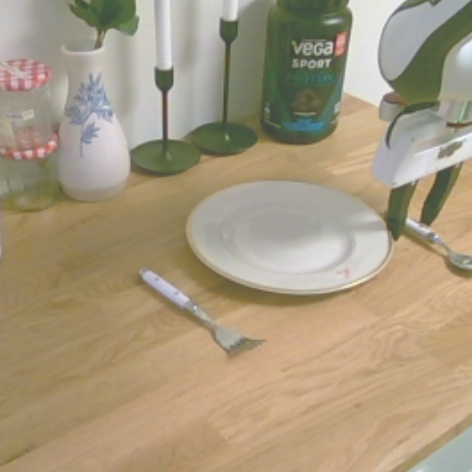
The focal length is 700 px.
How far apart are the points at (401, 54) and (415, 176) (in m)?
0.206
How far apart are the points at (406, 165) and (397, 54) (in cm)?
17.4
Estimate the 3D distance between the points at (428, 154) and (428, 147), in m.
0.008
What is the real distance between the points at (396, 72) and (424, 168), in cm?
19.4
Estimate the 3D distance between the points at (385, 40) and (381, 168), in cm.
16.8
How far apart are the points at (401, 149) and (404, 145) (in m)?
0.005
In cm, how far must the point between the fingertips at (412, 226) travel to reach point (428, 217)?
3.0
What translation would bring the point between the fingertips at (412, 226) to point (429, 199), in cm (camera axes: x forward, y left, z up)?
-0.1, -2.3, 3.5
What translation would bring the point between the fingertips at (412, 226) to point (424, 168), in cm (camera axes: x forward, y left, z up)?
-9.6, 2.1, 6.0
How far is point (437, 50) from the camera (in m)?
0.611
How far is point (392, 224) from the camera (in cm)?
88.6
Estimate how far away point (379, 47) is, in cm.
68.0
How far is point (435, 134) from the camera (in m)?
0.791
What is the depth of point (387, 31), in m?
0.668
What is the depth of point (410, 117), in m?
0.770
